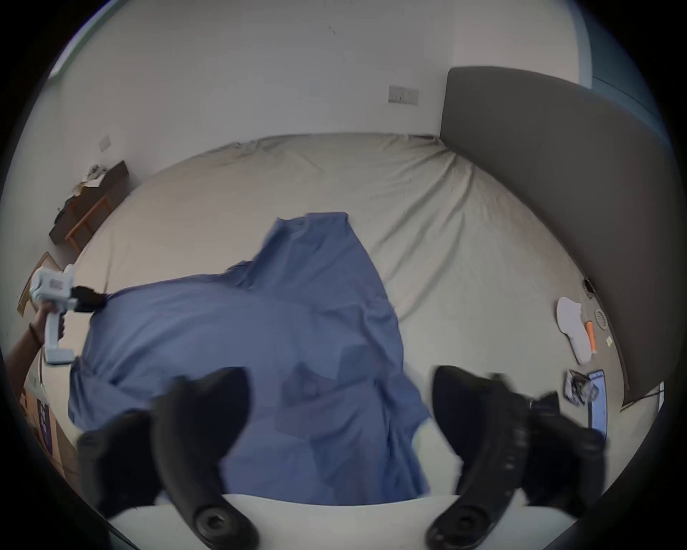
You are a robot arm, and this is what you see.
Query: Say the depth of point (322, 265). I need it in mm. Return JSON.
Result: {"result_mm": 300}
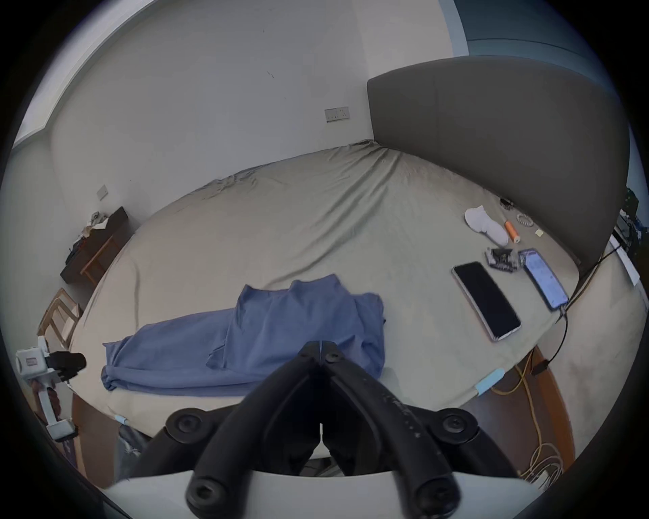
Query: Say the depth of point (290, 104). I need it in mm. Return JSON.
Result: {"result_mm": 1011}
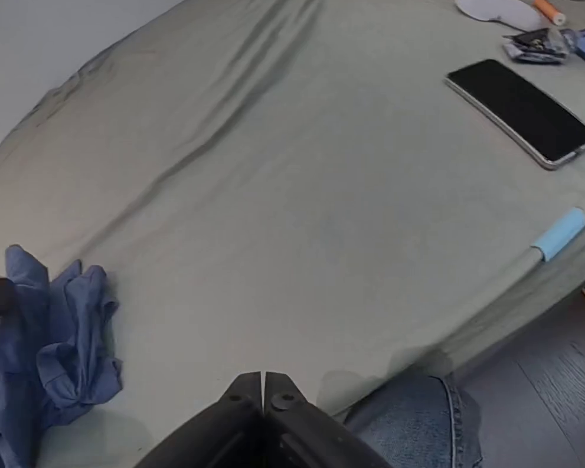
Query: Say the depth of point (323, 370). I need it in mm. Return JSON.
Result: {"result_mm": 203}
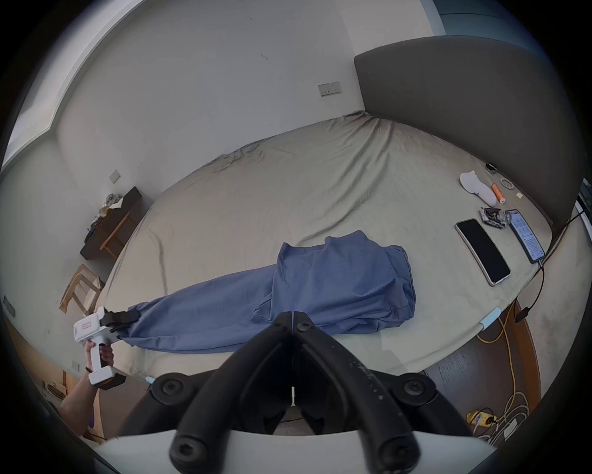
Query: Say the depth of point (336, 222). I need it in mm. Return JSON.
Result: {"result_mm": 383}
